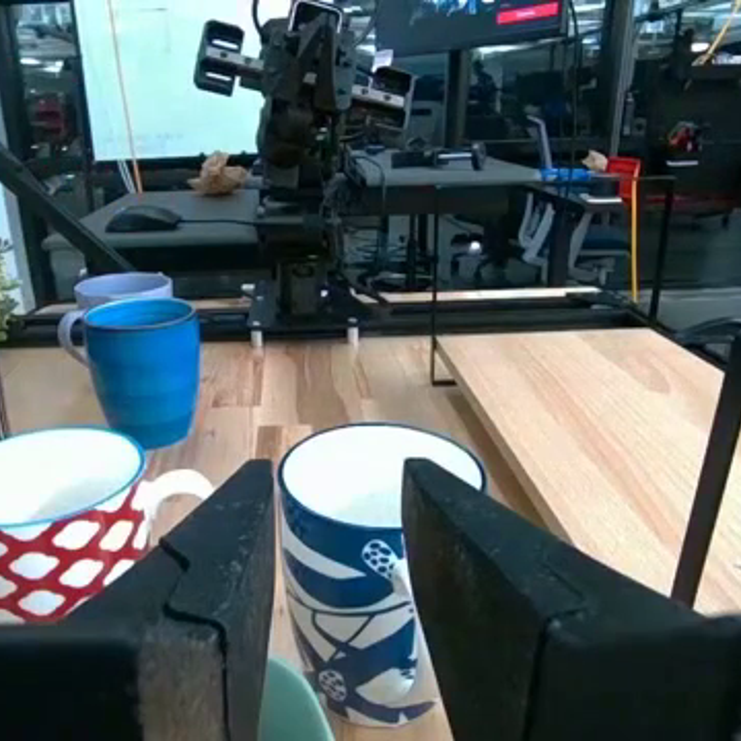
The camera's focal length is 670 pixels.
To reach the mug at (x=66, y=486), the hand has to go left.
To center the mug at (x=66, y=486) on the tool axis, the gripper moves 11.2 cm to the left and 10.3 cm down.
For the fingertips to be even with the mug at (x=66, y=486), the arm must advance 17.6 cm.
